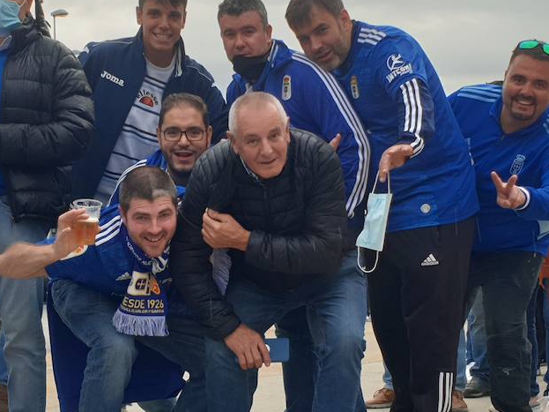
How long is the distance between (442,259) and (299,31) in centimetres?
106

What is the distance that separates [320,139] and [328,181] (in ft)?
0.53

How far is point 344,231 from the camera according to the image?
4.63 metres

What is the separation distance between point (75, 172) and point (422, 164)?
4.74 feet

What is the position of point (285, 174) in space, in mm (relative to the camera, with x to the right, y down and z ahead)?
(40, -114, 4552)

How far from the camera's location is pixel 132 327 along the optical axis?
461 cm

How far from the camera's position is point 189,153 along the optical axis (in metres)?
4.87

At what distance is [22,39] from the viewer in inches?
189

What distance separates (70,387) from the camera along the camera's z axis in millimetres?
4966

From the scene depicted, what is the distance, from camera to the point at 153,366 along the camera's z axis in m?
4.97

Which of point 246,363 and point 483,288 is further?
point 483,288

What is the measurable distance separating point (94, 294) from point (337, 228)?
973mm

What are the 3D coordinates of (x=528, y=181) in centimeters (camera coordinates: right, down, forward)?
(103, -10, 527)

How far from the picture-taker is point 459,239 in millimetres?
4942

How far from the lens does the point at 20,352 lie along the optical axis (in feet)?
15.4

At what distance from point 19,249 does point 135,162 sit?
103 cm

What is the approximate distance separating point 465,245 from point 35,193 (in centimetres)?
167

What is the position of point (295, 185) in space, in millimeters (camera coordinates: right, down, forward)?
(75, -73, 4554)

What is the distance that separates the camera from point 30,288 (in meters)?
4.70
